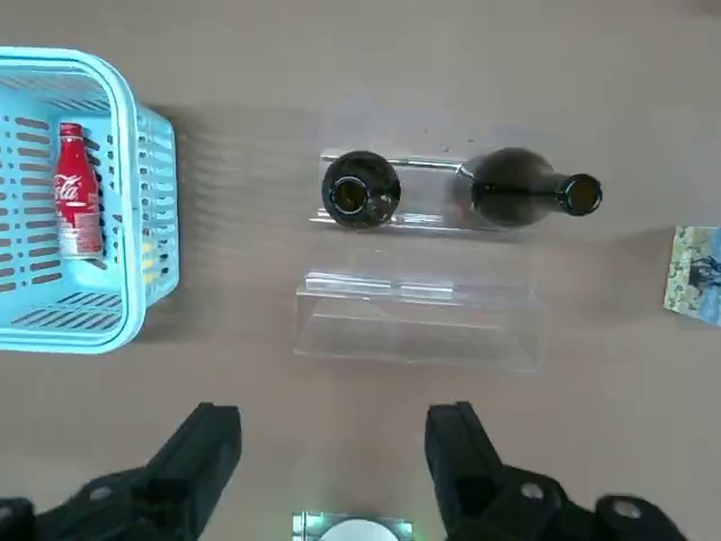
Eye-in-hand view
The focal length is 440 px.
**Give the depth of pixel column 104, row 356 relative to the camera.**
685 millimeters

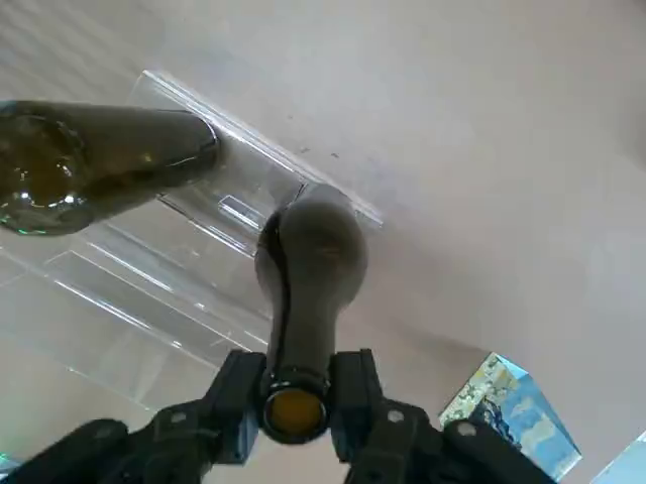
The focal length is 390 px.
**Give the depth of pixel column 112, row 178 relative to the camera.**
221 millimeters

